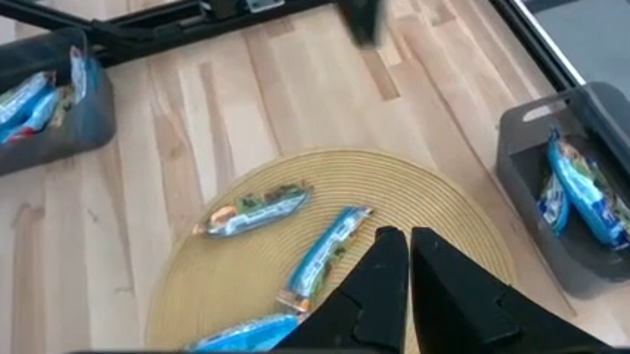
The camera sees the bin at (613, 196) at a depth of 0.465 m.
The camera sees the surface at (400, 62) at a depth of 0.628 m.
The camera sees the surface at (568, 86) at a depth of 0.549 m.
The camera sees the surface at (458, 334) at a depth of 0.067 m.
